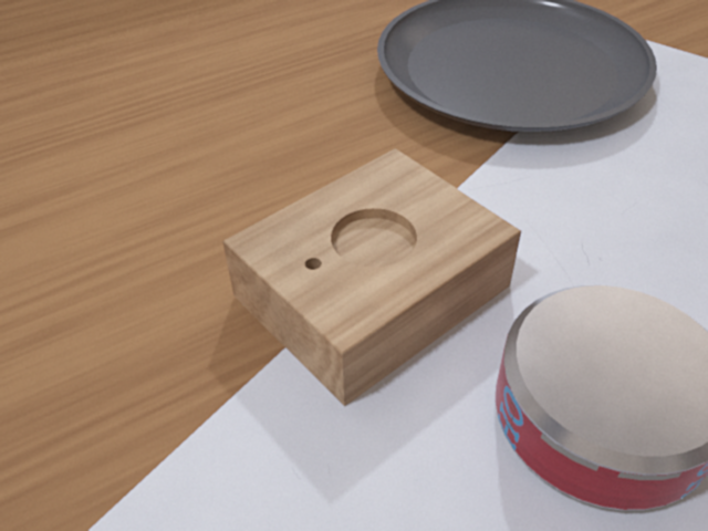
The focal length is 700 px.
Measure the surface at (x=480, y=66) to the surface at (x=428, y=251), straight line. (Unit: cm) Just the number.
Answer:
21.8
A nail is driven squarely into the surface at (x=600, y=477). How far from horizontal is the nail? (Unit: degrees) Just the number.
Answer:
0
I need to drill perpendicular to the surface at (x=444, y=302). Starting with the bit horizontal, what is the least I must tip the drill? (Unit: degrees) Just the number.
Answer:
0
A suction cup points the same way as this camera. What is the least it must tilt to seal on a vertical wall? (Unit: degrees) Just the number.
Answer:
45
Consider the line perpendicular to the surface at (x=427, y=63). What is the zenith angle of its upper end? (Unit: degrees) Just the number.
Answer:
0
